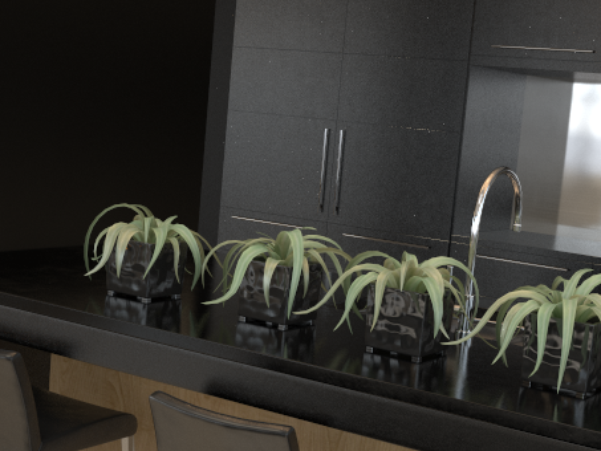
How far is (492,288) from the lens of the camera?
555 cm

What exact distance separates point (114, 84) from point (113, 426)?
8074mm

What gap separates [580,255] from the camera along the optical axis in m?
5.30

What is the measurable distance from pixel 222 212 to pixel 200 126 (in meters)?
5.62

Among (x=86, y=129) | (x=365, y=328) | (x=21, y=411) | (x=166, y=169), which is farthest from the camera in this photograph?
(x=166, y=169)

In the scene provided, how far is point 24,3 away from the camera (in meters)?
9.82

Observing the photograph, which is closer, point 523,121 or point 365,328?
point 365,328

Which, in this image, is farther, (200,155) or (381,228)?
(200,155)

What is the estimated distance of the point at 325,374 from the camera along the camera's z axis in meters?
2.39

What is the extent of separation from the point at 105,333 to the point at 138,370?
0.42 ft

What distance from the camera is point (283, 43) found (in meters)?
6.17

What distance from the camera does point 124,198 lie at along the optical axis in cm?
1113

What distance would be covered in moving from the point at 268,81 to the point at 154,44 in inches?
205

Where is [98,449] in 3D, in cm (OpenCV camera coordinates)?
(-61, 68, 355)

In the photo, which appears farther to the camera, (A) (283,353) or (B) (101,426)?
(B) (101,426)

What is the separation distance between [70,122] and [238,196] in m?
4.46

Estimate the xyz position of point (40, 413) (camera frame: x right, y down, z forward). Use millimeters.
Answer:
(-681, 492, 3071)

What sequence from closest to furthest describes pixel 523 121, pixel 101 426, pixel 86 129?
pixel 101 426
pixel 523 121
pixel 86 129

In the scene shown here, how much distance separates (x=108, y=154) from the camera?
35.7 ft

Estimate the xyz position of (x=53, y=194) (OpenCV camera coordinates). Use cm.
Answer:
(-218, -27, 1037)

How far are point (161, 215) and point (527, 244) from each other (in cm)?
658

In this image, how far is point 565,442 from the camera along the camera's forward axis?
6.91 ft

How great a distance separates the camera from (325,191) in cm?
606
